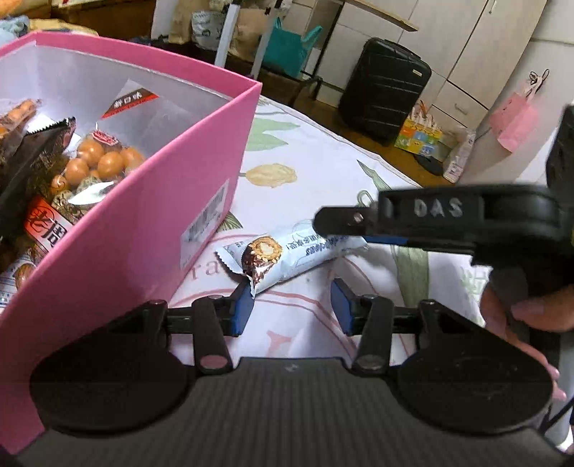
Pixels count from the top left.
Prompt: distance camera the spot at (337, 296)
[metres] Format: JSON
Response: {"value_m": 0.13}

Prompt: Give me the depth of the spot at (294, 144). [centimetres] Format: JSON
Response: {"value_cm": 29}

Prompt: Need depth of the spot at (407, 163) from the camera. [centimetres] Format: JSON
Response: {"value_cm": 135}

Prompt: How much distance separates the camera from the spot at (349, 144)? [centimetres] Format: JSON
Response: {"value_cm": 35}

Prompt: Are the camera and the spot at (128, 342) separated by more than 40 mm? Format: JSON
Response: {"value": true}

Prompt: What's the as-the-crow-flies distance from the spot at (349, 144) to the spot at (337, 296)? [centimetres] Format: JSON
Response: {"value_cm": 26}

